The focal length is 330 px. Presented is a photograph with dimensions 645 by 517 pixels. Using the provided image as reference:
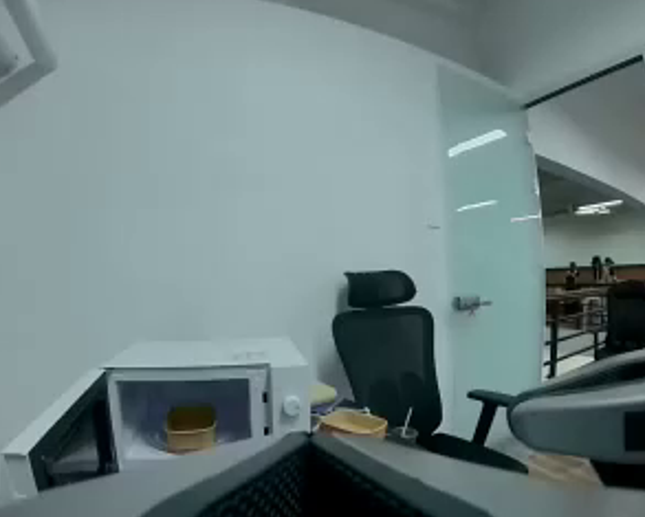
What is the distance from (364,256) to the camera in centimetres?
155.8

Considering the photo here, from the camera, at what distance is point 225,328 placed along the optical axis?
1277 mm

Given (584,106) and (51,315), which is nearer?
(51,315)

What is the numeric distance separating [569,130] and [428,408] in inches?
130.98

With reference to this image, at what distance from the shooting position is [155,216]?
1.204 meters

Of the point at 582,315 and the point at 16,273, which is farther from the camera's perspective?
the point at 582,315

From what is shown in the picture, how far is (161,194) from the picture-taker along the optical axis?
48.09 inches

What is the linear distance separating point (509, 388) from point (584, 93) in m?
3.487

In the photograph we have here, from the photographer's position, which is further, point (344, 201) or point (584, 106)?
point (584, 106)

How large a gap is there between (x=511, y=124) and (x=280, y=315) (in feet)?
6.976

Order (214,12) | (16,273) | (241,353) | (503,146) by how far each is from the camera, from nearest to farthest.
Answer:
(241,353) < (16,273) < (214,12) < (503,146)

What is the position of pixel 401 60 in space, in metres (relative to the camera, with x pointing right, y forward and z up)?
(0.470, 1.799, 1.179)

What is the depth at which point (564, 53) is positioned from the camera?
81.17 inches

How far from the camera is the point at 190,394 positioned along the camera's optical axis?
0.797 meters

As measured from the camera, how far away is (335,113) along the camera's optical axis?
5.164 feet

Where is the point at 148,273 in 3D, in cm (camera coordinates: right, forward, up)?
(-66.3, 117.8, -5.5)

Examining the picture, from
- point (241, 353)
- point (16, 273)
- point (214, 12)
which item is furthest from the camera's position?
point (214, 12)

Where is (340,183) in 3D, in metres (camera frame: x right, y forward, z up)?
(0.083, 1.544, 0.353)

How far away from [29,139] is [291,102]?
1.134 m

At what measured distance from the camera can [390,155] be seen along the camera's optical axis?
1.682 m

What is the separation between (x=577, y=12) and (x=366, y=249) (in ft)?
8.822

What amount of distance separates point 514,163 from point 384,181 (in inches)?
45.22

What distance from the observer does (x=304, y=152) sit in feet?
4.873
